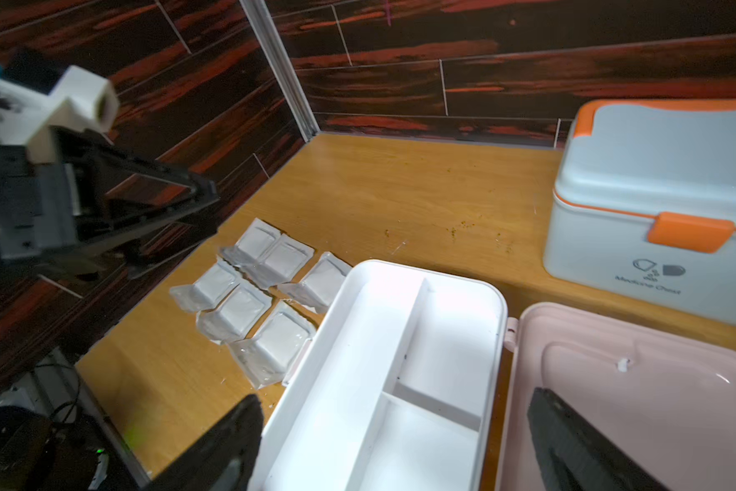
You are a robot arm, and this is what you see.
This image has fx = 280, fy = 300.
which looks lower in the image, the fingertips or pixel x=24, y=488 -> pixel x=24, y=488
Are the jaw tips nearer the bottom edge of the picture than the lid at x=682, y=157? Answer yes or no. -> yes
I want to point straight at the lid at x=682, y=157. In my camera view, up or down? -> up
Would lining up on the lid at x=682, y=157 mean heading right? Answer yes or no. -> yes
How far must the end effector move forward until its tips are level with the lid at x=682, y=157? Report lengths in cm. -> 19.4 centimeters
